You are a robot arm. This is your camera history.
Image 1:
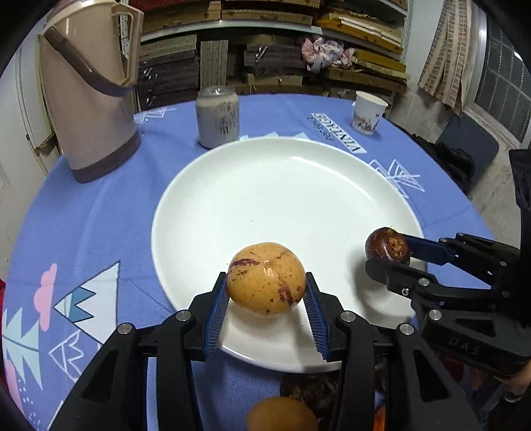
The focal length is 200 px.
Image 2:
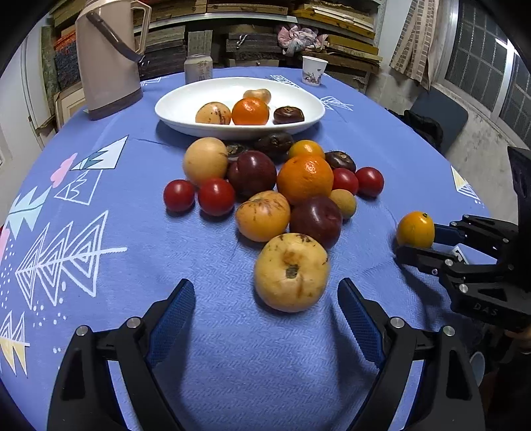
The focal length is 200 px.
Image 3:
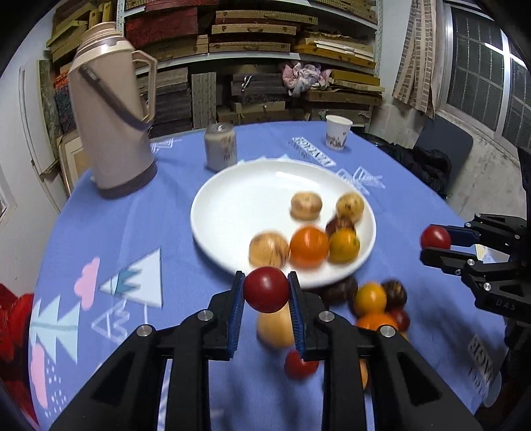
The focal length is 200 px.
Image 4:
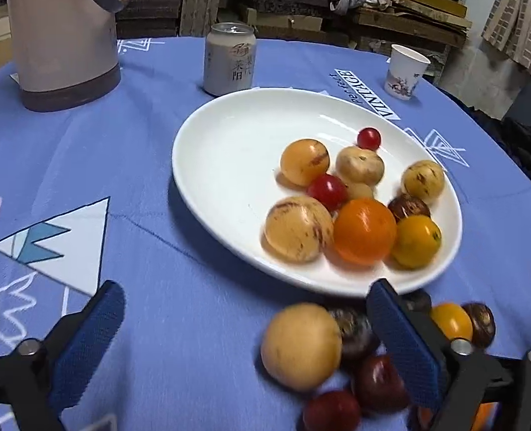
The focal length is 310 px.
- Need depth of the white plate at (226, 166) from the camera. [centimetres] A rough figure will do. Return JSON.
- {"value_cm": 26}
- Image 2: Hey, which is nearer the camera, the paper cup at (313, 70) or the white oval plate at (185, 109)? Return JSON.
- {"value": "white oval plate"}
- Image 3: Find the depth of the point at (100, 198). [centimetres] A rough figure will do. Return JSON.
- {"value_cm": 34}
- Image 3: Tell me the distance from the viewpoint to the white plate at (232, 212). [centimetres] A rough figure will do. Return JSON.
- {"value_cm": 30}
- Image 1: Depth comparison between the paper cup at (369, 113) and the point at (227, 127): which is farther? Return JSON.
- {"value": "paper cup at (369, 113)"}
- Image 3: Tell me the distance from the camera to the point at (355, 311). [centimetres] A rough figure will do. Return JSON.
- {"value_cm": 19}
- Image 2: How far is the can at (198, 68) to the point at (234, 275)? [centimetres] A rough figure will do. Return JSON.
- {"value_cm": 43}
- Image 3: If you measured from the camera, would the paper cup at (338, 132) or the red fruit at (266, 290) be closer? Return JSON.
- {"value": "red fruit"}
